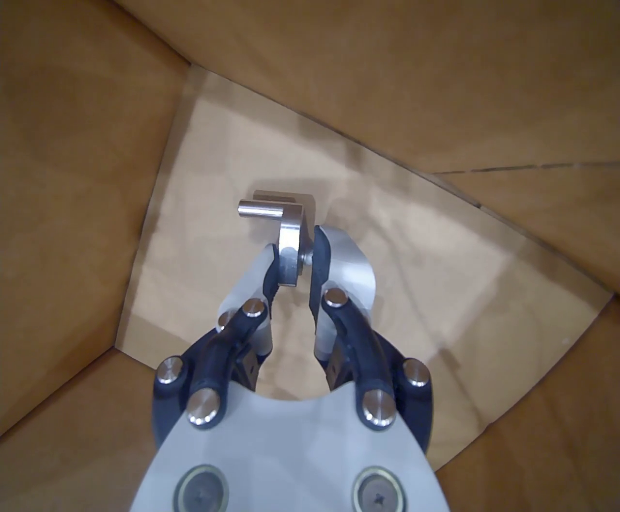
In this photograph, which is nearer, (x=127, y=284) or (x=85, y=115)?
(x=85, y=115)

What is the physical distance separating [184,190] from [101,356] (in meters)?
0.150

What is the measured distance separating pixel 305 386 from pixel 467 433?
0.432 feet

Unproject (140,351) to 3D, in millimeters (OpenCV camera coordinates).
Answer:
(-128, 84, 181)

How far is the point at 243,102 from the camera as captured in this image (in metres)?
0.122

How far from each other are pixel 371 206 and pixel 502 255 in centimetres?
8.2

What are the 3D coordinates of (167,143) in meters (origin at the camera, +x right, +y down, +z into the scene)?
(-0.078, -0.061, 0.134)

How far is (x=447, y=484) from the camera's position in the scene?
0.165 metres

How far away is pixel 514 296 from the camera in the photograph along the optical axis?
130 millimetres

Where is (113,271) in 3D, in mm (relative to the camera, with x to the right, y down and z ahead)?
(-118, 16, 143)

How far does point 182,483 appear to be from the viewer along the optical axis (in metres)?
0.045

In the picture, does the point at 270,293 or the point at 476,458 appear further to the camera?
the point at 476,458

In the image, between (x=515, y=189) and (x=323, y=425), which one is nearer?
(x=323, y=425)

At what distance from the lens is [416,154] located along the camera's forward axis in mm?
95

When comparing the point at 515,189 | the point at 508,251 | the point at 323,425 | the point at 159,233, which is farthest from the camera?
the point at 159,233

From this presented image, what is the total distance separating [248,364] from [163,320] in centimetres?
12.6

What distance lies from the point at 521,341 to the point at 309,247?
153 millimetres

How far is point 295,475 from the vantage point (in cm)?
4.7

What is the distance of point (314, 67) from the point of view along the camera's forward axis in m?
0.065

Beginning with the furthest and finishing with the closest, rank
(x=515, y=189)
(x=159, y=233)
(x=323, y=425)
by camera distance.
(x=159, y=233), (x=515, y=189), (x=323, y=425)

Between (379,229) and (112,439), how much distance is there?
214 mm

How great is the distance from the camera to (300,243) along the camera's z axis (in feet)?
0.381

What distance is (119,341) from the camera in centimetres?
18.1
